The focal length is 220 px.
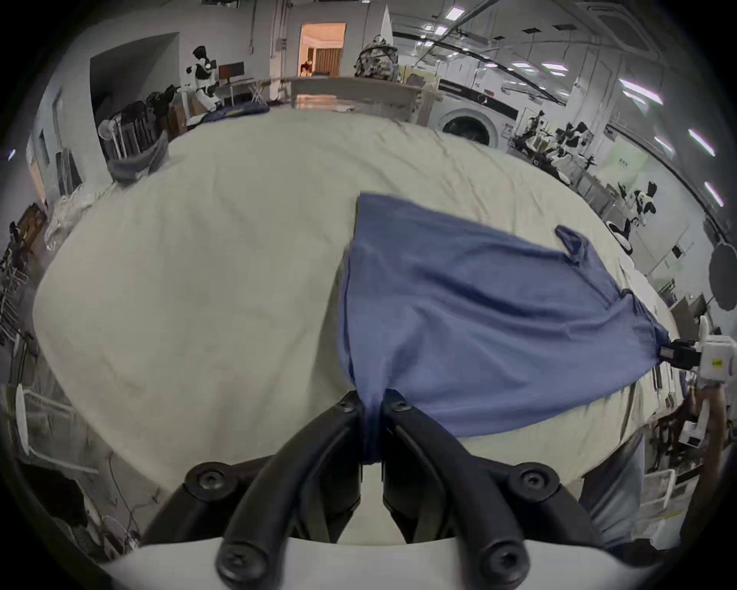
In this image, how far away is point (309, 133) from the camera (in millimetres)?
438

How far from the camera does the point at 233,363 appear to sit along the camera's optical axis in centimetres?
15.3

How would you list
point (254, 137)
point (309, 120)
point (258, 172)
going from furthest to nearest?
point (309, 120) > point (254, 137) > point (258, 172)

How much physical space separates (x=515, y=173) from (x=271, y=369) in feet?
2.738

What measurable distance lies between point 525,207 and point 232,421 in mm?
626

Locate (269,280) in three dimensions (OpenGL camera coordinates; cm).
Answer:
(-9.5, 1.4, -19.5)

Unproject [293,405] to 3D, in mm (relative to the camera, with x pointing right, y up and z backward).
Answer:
(-58, -85, -149)

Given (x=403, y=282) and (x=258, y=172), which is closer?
(x=403, y=282)

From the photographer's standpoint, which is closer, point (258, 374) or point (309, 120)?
point (258, 374)

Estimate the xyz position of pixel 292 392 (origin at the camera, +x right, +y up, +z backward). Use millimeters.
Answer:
(-60, -76, -153)

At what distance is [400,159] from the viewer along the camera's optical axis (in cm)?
40.0

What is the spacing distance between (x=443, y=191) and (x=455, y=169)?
146 mm

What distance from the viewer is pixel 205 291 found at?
6.97 inches

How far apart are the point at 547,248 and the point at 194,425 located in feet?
1.721

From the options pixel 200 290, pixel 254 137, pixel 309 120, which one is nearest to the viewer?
pixel 200 290

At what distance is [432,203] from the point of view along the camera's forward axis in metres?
0.318

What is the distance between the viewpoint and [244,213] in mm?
239

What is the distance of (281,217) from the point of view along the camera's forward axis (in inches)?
9.60

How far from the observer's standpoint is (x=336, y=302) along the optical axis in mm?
197

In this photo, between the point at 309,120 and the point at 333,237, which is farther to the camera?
the point at 309,120

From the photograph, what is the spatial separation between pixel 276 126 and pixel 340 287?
0.591 meters

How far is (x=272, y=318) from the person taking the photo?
0.178m

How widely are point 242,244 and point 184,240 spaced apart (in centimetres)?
9.0
